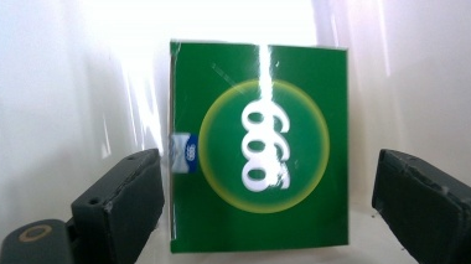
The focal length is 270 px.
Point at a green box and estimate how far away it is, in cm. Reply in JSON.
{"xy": [258, 149], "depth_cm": 11.3}
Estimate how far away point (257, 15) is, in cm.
19.4
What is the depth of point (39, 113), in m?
0.18
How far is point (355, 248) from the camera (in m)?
0.20
